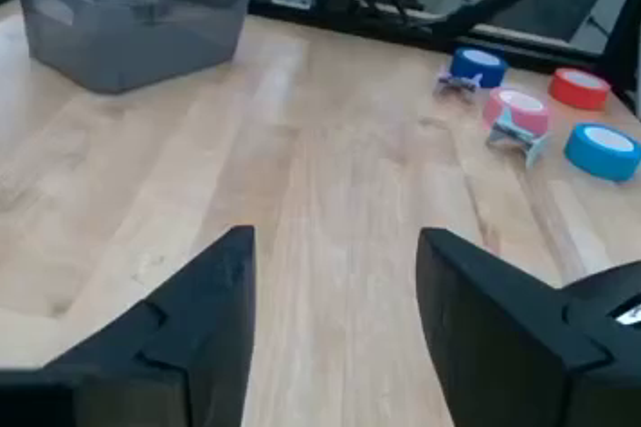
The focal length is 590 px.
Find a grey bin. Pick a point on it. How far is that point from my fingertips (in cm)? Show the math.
Where the fingertips would meet: at (332, 245), depth ≈ 11.0 cm
Grey bin: at (132, 9), depth ≈ 47.1 cm
Ahead = object depth − fingertip depth = 47.1 − 11.0 = 36.1 cm
Right of the fingertips ≈ -12.8 cm
Down from the fingertips ≈ -12.7 cm
Total distance = √(ahead² + right² + down²) = √(36.1² + (-12.8)² + (-12.7)²) = 40.4 cm
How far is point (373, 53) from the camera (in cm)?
69.3
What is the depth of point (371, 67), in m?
0.650
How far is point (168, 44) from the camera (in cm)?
51.7
